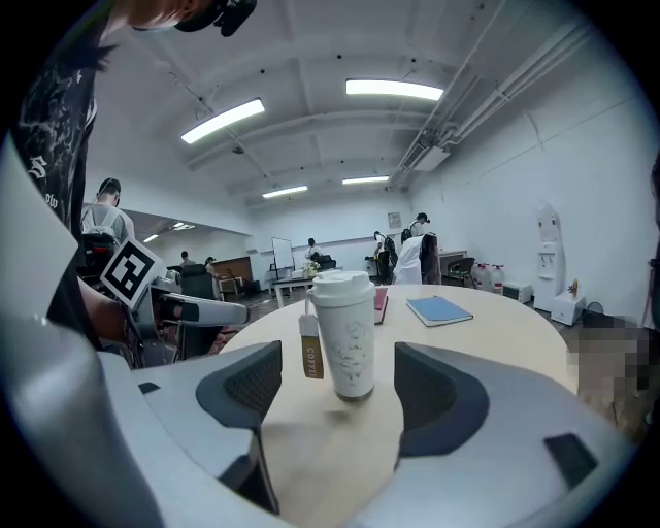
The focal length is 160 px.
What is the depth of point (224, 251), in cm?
505.8
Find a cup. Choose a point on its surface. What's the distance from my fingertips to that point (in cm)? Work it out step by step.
Where the fingertips would meet: pixel (323, 340), depth: about 10.7 cm
Cup: pixel (342, 332), depth: about 17.9 cm
Forward = object depth - fingertip depth = 17.9 - 10.7 = 7.2 cm
Right of the fingertips: about 1.8 cm
Down from the fingertips: about 2.5 cm
Straight-line distance = sqrt(forward^2 + right^2 + down^2) = sqrt(7.2^2 + 1.8^2 + 2.5^2) = 7.8 cm
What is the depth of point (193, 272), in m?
1.808
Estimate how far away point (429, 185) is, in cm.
372.7
